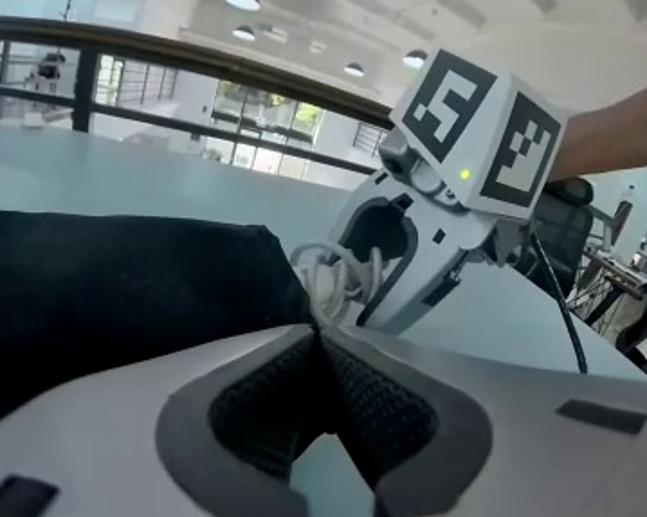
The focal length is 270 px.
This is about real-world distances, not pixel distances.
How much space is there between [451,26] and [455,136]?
20.250 ft

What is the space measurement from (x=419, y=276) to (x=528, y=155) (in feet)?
0.309

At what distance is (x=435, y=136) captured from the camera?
0.436 feet

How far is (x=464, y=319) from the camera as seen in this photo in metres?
0.366

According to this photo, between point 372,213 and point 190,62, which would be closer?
point 372,213

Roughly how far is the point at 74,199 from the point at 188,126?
0.567m

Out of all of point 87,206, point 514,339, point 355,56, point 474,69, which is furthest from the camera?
point 355,56

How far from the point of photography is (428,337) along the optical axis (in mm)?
310

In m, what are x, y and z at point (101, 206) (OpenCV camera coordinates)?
(-0.282, -0.053, 0.284)

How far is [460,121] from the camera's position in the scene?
117 millimetres

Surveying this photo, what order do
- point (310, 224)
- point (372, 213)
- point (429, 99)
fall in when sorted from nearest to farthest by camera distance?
point (429, 99)
point (372, 213)
point (310, 224)

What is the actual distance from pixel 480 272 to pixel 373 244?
0.401 m

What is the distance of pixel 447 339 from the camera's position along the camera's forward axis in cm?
31.7

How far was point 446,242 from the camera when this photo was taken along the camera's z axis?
160 mm

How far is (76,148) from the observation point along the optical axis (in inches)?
15.00

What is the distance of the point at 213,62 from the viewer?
595 mm

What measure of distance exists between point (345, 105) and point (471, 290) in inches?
26.07

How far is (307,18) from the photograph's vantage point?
4.416 m

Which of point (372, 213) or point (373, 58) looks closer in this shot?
point (372, 213)

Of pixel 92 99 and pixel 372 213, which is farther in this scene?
pixel 92 99

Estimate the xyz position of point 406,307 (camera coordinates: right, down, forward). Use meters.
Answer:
(0.052, 0.032, 0.173)

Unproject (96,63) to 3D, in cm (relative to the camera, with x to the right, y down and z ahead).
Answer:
(-66.2, -52.0, 50.5)

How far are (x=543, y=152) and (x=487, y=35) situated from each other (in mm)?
6191
